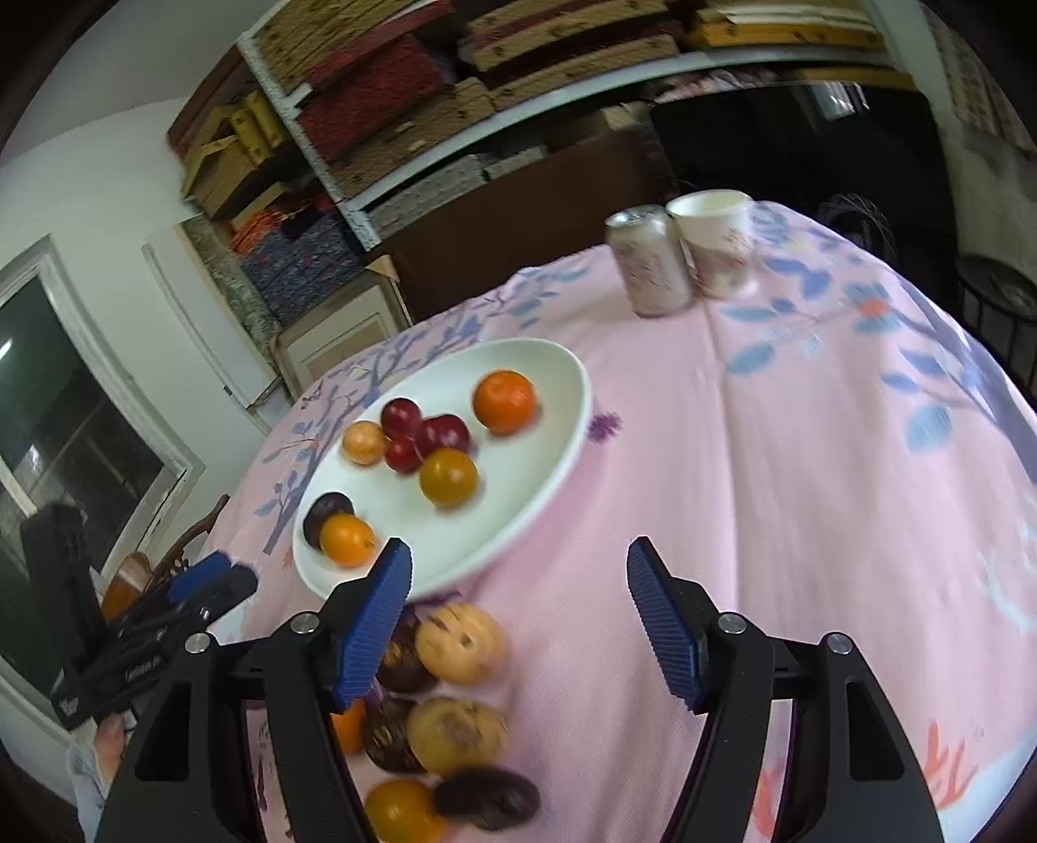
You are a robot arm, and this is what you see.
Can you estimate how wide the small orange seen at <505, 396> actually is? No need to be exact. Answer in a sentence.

The small orange seen at <505, 396> has a width of 4 centimetres.

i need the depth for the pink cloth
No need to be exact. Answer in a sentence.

The pink cloth lies at roughly 16 centimetres from the camera.

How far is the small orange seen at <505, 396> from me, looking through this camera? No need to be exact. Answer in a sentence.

Measured from the camera, the small orange seen at <505, 396> is 27 centimetres away.

